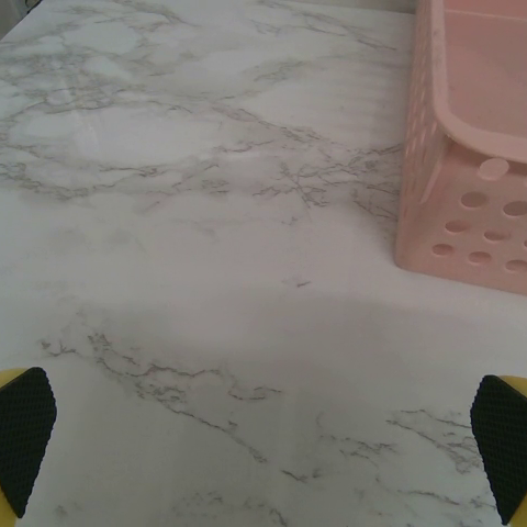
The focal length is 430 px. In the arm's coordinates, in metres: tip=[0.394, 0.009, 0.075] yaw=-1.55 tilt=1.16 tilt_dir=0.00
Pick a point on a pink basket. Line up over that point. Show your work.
Pink basket: at (505, 209)
Spot straight below the gripper: (257, 464)
Offset right in the picture: about 0.083 m
Offset up in the picture: about 0.069 m
Picture right, in the arm's axes = (cos(yaw), sin(yaw)) = (cos(-1.55), sin(-1.55)) = (0.021, -1.000)
Picture up, in the arm's axes = (-sin(yaw), cos(yaw)) = (1.000, 0.021)
Move = offset right * picture right + offset up * picture up = 0.083 * (0.021, -1.000) + 0.069 * (1.000, 0.021) = (0.071, -0.082) m
Goal = tip + move = (0.394, 0.009) + (0.071, -0.082) = (0.465, -0.073) m
Distance to move = sqrt(0.071^2 + (-0.082)^2) = 0.108 m
Lined up already (within 0.02 m)? 0.108 >= 0.02, so no
